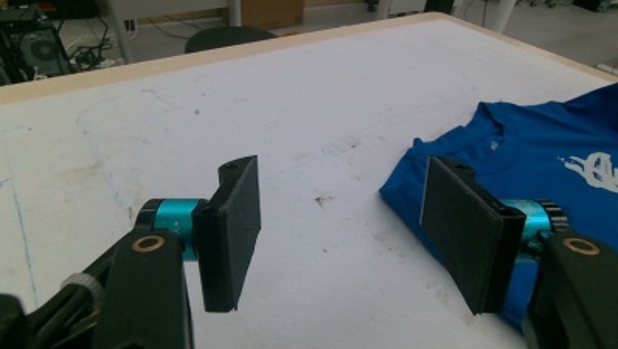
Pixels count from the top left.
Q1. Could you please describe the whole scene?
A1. Two black gripper fingers with teal parts reach over a white, marked tabletop with a light wooden edge. A blue garment with a white print lies on the right side of the table. Behind the table, a dark rounded chair back, cables and some equipment can be seen.

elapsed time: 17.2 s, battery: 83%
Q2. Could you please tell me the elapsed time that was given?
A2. 17.2 s

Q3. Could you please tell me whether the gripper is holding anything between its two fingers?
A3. No, the space between the gripper's fingers is empty.

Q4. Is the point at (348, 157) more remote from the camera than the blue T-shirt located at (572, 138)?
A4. No.

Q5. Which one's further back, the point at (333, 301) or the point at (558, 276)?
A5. The point at (333, 301).

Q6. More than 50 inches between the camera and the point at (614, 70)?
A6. Yes.

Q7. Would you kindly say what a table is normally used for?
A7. Holding things or working on.

